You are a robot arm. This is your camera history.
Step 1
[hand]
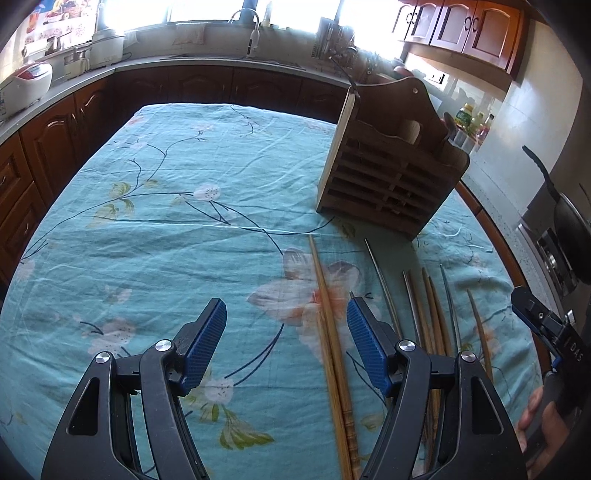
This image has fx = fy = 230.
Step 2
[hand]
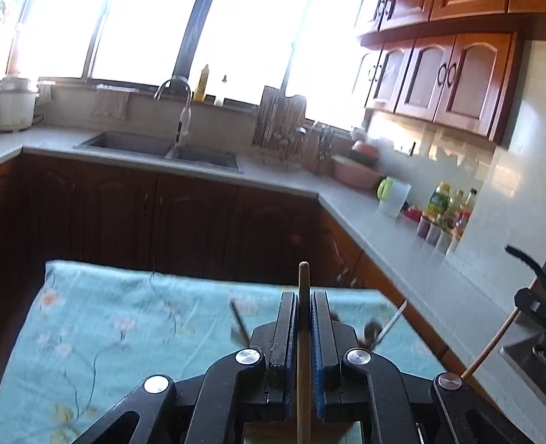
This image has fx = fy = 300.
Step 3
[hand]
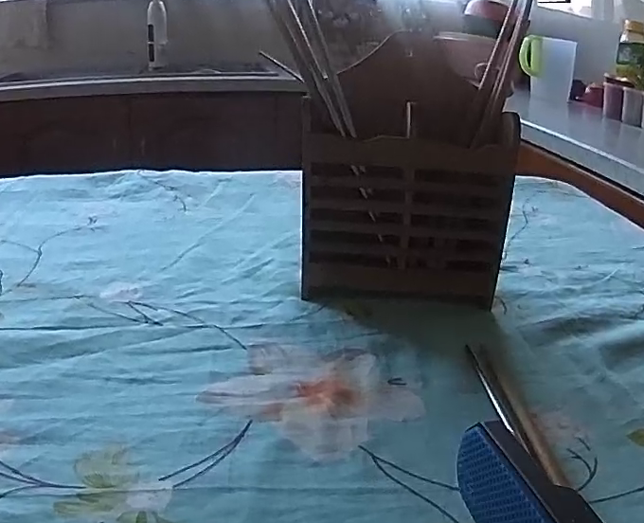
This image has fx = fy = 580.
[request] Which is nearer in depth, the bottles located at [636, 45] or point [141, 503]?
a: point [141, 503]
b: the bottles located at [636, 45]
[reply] a
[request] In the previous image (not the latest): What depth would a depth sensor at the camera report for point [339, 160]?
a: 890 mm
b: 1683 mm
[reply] b
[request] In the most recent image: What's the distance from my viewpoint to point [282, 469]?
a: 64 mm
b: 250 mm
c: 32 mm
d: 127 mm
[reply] b
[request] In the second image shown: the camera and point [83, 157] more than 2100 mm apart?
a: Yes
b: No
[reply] b
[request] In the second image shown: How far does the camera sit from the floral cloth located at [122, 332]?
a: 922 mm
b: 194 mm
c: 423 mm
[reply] c
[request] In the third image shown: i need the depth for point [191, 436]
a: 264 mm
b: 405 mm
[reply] a
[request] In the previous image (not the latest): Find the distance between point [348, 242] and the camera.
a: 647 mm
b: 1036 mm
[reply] b
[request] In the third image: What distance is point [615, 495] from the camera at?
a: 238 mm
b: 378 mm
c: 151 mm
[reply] a
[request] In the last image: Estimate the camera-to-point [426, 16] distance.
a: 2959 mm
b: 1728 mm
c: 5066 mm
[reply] b
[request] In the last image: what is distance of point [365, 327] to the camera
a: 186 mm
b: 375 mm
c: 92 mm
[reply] b
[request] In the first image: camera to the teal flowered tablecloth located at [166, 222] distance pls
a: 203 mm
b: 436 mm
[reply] a
